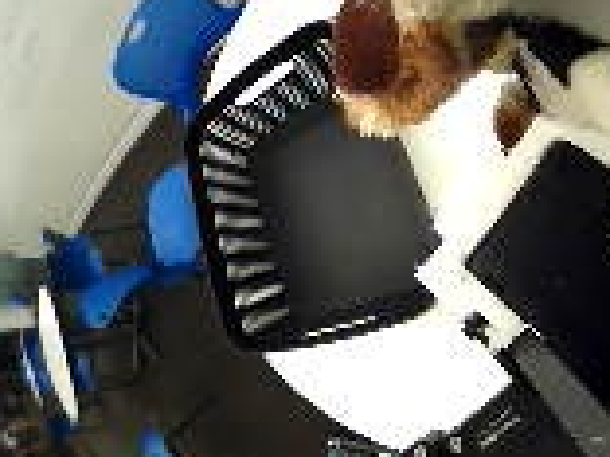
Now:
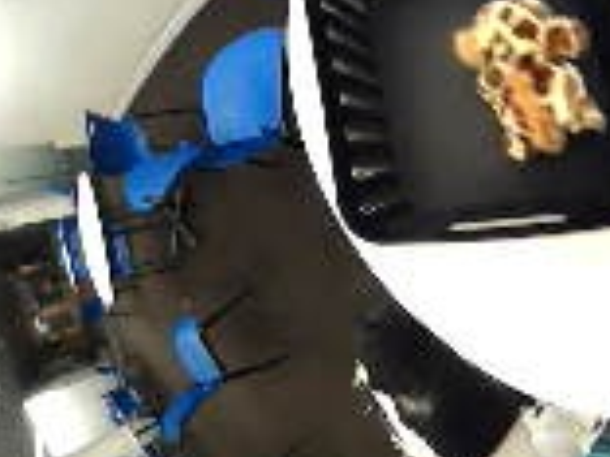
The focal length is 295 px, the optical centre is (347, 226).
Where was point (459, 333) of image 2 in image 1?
[353, 416]
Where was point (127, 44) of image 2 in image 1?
[81, 161]
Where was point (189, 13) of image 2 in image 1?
[137, 132]
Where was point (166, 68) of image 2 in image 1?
[118, 184]
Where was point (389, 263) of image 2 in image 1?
[290, 369]
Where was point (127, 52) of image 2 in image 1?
[81, 168]
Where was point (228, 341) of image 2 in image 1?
[196, 451]
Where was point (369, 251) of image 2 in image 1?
[273, 356]
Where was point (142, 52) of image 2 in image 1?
[96, 168]
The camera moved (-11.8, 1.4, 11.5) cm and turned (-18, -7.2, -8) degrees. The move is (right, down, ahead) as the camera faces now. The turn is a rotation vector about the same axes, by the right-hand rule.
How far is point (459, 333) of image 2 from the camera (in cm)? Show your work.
Match in image 1: (353, 416)
Lens distortion: too large to triangulate
Depth by eye ≈ 37.3 cm
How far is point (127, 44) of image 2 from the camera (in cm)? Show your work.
Match in image 1: (81, 161)
Lens distortion: too large to triangulate
Depth by eye ≈ 191.3 cm
